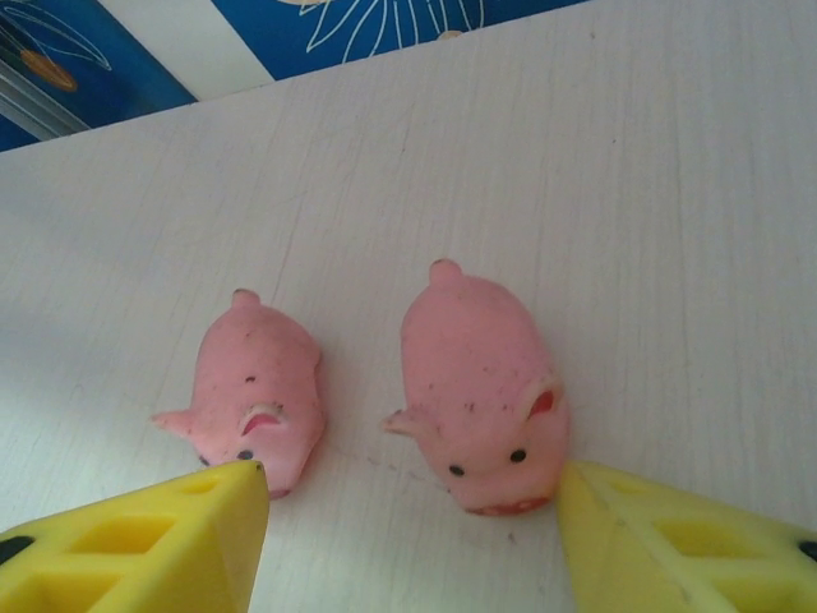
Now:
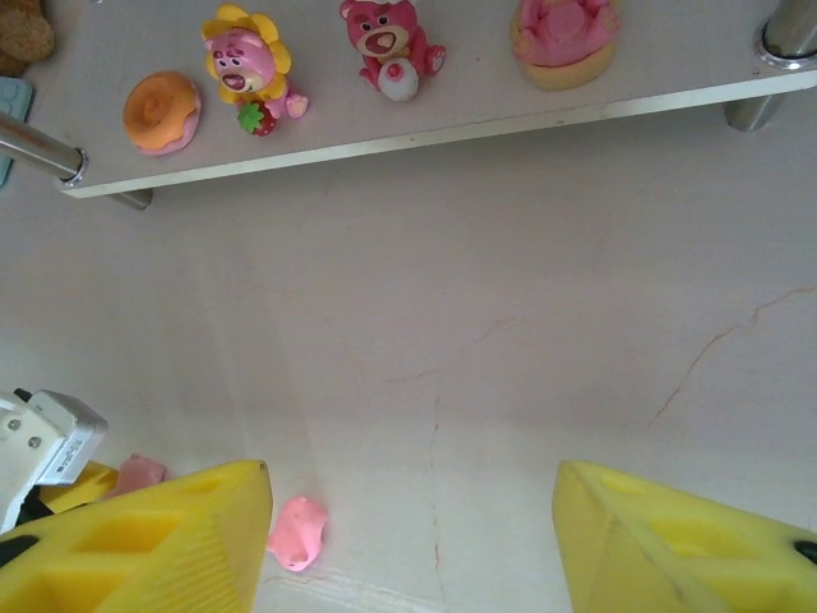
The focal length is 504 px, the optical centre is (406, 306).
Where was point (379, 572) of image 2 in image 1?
out of view
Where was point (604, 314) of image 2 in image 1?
out of view
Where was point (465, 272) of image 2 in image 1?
out of view
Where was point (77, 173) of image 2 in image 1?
hidden
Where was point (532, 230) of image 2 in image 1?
out of view
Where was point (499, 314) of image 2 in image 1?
out of view
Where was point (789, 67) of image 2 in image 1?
out of view
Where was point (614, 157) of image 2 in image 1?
out of view
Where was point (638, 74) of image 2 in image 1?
out of view
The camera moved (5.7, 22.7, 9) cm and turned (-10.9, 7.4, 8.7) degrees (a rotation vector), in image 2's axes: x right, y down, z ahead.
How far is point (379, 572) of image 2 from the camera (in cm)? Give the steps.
Match in image 1: out of view, so can't triangulate
Depth: about 31.2 cm
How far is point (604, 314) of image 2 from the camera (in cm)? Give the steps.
Match in image 1: out of view, so can't triangulate
Depth: about 29.5 cm
